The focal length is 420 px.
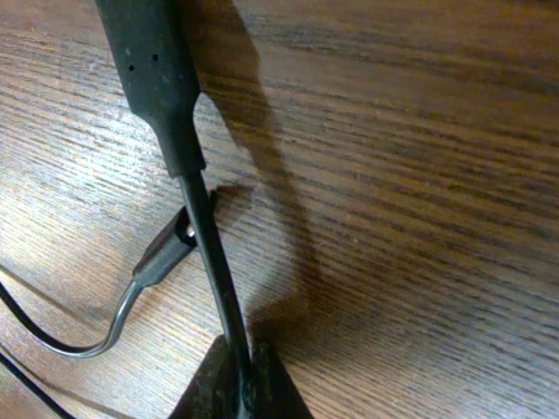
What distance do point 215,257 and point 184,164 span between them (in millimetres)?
18

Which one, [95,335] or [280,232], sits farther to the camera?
[95,335]

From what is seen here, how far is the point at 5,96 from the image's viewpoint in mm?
102

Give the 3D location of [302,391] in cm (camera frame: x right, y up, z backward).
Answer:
(0.5, -4.2, -9.7)

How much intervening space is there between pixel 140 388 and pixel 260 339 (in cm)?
7.5

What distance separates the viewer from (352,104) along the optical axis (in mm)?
61

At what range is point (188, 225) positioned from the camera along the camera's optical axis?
8.7 centimetres

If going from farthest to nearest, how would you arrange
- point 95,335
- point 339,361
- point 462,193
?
1. point 95,335
2. point 339,361
3. point 462,193

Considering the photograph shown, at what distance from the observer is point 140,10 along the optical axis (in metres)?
0.061

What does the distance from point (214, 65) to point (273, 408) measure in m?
0.055

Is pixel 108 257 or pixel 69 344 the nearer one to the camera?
pixel 108 257

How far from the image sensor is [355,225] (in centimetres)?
7.0

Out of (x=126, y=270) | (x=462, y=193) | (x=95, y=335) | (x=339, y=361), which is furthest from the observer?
(x=95, y=335)

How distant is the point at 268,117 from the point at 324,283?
3.2 cm

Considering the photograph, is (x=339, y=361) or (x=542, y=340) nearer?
(x=542, y=340)

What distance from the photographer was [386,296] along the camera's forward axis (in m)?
0.074

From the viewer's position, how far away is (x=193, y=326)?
4.22 inches

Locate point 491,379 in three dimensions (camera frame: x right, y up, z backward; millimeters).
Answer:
(34, -28, -71)

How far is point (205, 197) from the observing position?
0.073 metres

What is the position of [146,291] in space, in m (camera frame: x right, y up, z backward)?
(-0.036, -0.022, -0.111)

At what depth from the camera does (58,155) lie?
4.02 inches

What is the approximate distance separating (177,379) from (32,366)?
0.110m

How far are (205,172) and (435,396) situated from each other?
0.194 ft
